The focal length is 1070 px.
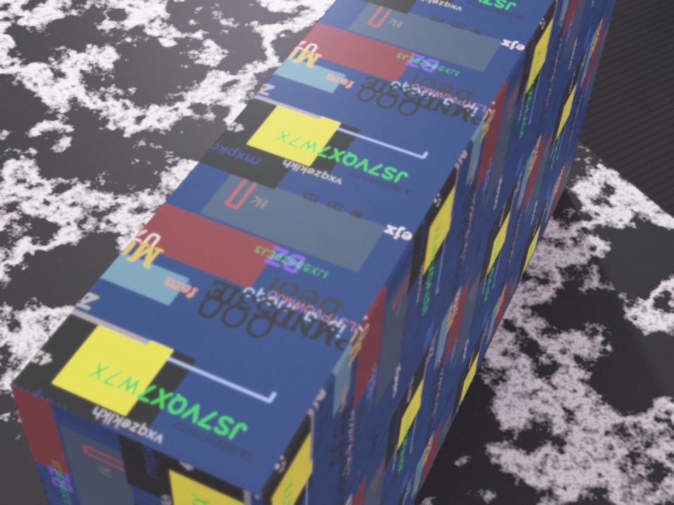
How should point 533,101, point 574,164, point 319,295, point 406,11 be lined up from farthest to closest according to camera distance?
point 574,164 → point 533,101 → point 406,11 → point 319,295

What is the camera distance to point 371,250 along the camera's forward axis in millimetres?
234

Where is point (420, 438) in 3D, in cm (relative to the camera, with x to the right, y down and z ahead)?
(2.7, 6.1, 35.4)

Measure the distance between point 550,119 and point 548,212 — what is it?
11.2cm

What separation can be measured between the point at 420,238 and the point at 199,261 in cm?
5.0

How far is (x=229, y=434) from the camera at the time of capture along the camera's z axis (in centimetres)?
20.1

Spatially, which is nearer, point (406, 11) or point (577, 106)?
point (406, 11)

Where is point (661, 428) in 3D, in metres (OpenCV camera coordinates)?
(0.129, 0.070, 0.425)

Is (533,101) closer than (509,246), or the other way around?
(533,101)

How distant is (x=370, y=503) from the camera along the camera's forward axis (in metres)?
0.305

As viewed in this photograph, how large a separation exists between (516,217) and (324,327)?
18.1cm

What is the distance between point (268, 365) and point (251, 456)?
0.069 ft

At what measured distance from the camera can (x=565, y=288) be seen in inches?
18.63

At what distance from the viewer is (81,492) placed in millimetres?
228

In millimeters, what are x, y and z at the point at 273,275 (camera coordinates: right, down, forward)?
(-14, 5, 228)

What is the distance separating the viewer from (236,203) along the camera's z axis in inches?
9.54

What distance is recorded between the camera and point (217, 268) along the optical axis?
9.01 inches

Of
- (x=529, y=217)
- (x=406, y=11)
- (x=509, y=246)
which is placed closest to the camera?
(x=406, y=11)

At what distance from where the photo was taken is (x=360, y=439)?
25.9 centimetres

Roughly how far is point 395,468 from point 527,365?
133mm

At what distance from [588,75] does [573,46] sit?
0.078 m

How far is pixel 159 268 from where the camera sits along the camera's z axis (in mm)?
228
